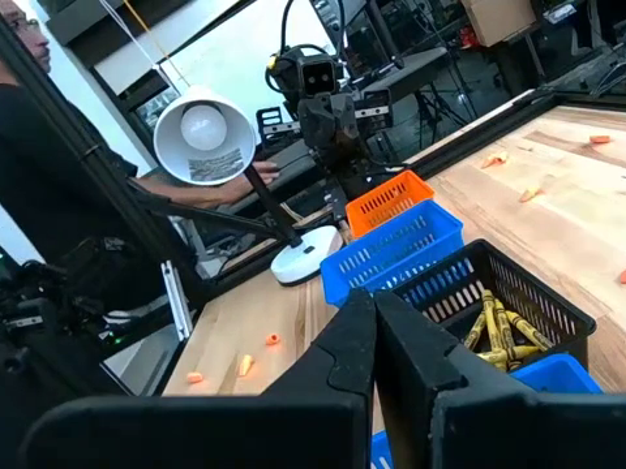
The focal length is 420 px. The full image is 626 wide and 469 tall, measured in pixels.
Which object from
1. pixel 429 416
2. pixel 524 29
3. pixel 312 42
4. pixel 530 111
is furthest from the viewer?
pixel 312 42

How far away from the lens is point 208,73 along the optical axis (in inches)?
125.02

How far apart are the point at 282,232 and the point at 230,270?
0.623ft

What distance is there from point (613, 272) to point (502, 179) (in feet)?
0.892

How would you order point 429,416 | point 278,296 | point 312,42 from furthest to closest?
point 312,42 → point 278,296 → point 429,416

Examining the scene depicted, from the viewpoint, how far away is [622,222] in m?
0.361

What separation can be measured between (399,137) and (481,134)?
2.982 meters

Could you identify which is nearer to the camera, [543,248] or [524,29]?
[543,248]

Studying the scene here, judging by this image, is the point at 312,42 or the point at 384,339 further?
the point at 312,42

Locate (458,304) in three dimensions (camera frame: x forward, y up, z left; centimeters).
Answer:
(37.3, -6.3, -13.1)

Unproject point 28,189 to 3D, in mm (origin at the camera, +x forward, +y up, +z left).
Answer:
(881, 91, 575)

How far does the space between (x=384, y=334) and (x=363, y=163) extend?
0.687 metres

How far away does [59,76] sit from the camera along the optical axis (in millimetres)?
3195

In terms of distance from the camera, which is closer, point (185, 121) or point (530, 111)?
point (185, 121)

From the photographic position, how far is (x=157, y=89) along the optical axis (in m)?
3.522

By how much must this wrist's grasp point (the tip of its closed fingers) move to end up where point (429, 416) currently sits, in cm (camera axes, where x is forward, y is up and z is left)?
(-4.7, -0.9, -0.1)

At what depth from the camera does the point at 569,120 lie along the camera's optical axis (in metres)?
0.611

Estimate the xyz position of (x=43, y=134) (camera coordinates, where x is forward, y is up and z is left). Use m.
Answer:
(0.836, 0.192, 0.516)

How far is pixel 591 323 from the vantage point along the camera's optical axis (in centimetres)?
22.5

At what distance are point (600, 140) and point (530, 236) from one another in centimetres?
19.7

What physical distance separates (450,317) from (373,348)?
0.324 metres

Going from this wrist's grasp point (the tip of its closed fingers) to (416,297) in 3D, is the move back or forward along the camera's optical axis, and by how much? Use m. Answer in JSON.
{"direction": "forward", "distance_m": 0.266}

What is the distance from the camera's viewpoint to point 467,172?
66.2cm

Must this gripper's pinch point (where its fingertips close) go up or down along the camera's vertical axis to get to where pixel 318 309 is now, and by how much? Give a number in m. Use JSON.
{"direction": "down", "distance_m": 0.077}

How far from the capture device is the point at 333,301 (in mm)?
409

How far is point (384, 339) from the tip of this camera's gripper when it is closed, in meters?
0.023

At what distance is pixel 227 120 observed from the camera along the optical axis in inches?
22.82
